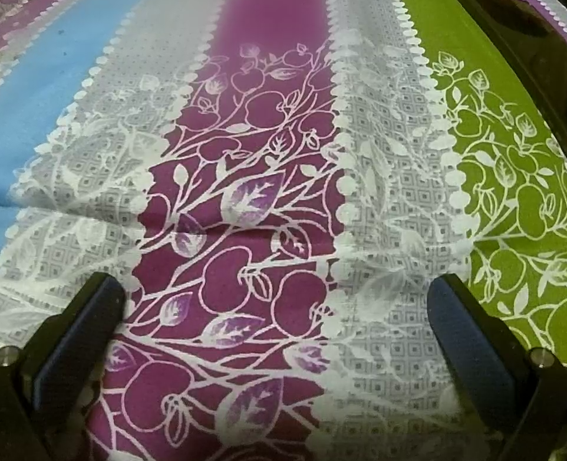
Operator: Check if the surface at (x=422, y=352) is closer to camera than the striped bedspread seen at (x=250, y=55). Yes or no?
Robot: Yes.
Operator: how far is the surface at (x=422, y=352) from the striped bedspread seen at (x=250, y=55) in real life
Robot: It comes to 143 millimeters.
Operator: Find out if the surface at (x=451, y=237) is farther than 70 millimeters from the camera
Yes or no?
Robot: Yes.
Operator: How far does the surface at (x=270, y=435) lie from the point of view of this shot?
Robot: Around 80 millimeters.
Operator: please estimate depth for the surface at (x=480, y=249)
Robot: Its depth is about 106 millimeters.
